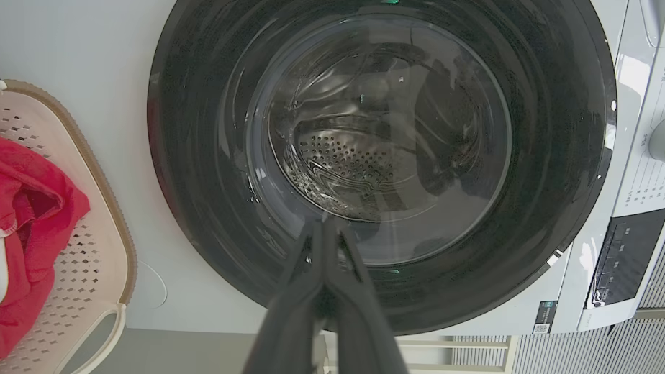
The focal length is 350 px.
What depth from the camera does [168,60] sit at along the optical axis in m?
0.32

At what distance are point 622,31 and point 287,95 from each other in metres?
0.31

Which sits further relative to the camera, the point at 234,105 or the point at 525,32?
the point at 234,105

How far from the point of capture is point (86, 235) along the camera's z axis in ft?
1.40

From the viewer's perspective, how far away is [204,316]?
1.755 ft

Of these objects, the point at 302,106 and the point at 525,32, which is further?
the point at 302,106

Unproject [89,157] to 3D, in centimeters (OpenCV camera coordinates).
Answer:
(-26.5, -3.2, 38.1)

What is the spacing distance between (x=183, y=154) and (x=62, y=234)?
0.538 feet

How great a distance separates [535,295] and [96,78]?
57.4cm

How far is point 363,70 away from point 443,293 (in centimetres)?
27.0

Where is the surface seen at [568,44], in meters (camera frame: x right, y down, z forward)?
(0.189, -0.114, 0.271)

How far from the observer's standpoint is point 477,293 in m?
0.41

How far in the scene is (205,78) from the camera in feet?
1.08

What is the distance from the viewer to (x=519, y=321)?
47.3cm

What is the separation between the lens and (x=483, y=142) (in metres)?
0.37

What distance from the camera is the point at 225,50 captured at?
1.040 ft

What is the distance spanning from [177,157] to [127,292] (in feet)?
0.64

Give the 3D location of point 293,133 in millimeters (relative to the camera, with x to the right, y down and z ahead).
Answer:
(-45, -63, 412)

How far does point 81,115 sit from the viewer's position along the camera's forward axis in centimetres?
39.3

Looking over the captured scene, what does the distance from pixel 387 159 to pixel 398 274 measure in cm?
13.8

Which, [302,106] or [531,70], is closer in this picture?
[531,70]
